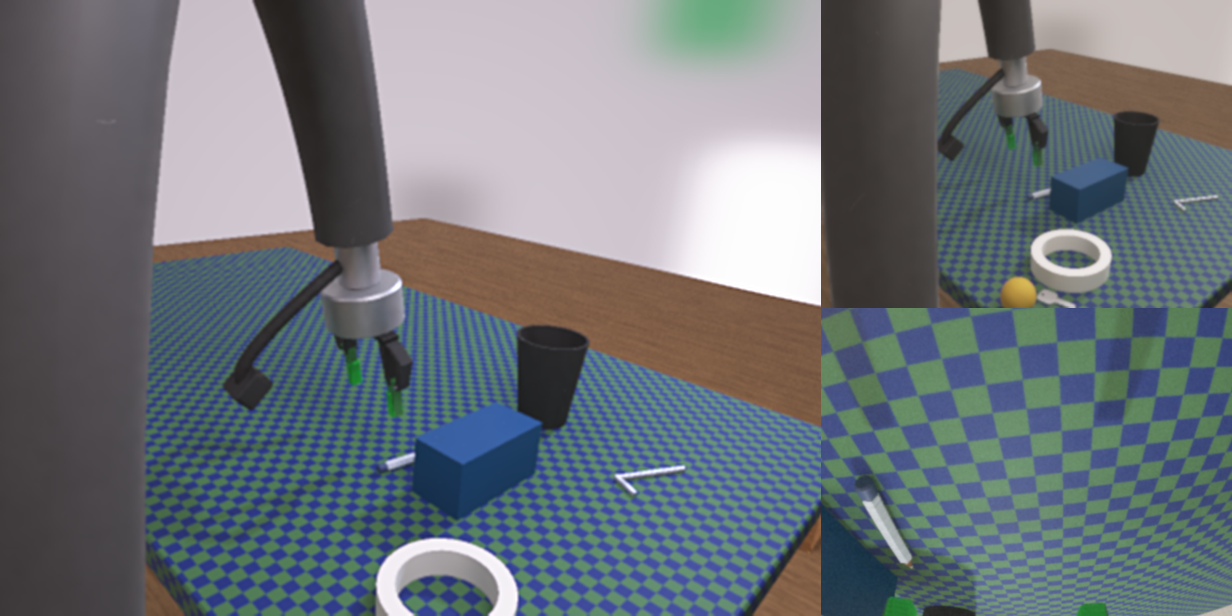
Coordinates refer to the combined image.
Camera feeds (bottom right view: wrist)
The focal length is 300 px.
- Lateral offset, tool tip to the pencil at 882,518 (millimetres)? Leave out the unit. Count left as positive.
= +59
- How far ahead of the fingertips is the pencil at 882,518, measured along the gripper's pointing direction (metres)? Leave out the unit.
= 0.039
